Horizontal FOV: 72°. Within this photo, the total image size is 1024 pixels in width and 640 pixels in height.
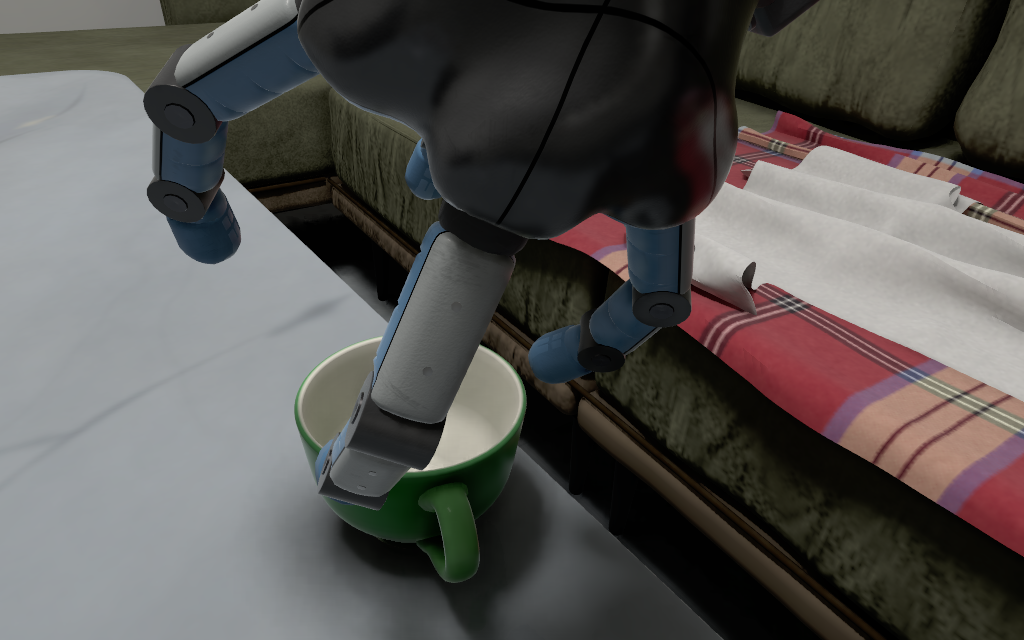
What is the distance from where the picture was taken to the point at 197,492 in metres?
0.30

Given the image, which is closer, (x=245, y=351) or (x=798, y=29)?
(x=245, y=351)

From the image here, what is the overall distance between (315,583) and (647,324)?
0.531 feet

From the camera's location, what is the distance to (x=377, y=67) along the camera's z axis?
0.407ft

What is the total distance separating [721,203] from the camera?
0.82 m

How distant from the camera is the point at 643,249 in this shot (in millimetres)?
193

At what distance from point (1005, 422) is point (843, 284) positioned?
207mm

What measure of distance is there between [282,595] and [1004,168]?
113.5 cm

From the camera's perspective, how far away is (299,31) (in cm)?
13.2

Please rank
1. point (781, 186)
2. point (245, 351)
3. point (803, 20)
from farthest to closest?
point (803, 20)
point (781, 186)
point (245, 351)

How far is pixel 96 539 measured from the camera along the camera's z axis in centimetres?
28.1

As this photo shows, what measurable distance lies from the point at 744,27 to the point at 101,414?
0.34 metres

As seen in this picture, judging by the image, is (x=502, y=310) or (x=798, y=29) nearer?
(x=502, y=310)

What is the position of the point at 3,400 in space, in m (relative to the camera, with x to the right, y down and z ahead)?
(-0.251, 0.040, 0.348)

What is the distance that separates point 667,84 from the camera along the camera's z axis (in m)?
0.12

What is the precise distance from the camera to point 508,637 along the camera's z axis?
25.5 centimetres

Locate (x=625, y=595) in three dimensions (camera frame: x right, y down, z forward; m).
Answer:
(0.044, 0.106, 0.273)

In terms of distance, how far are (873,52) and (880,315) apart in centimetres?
64.6

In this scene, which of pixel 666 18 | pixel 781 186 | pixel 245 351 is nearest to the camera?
pixel 666 18

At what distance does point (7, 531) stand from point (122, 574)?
57mm

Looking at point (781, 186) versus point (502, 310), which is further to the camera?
point (502, 310)

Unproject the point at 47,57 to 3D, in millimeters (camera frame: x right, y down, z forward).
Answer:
(-874, -494, 1327)

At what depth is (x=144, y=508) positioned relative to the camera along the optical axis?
0.971ft
